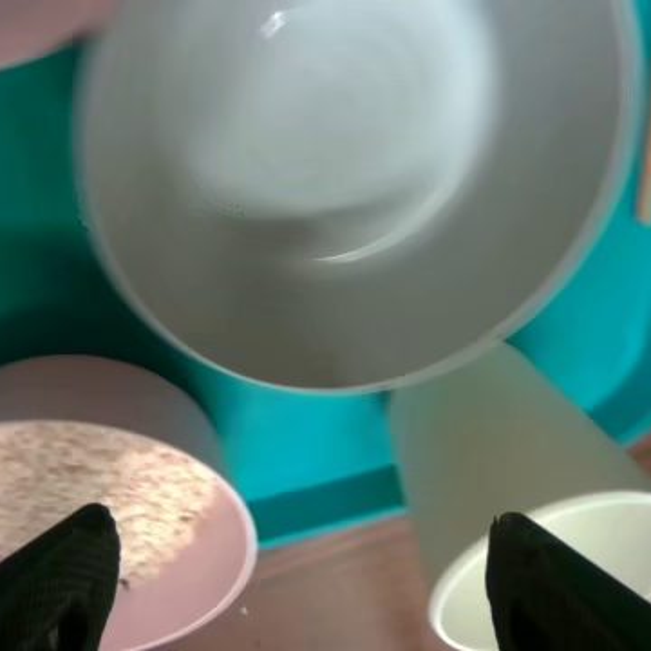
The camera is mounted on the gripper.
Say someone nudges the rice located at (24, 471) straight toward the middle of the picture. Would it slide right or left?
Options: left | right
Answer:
right
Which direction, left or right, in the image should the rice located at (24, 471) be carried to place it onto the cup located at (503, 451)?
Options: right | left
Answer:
right
